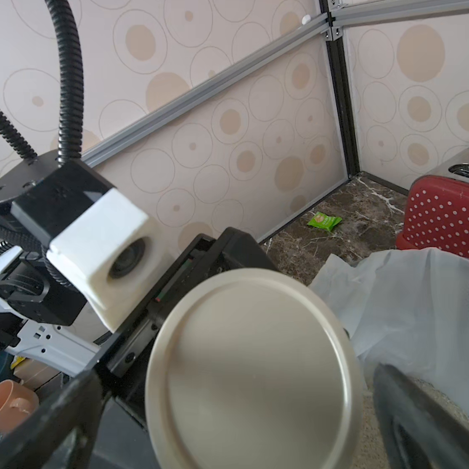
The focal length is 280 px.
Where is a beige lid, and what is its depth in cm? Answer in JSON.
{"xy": [253, 380], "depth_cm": 10.9}
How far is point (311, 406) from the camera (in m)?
0.105
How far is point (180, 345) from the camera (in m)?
0.112
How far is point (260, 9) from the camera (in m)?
0.636
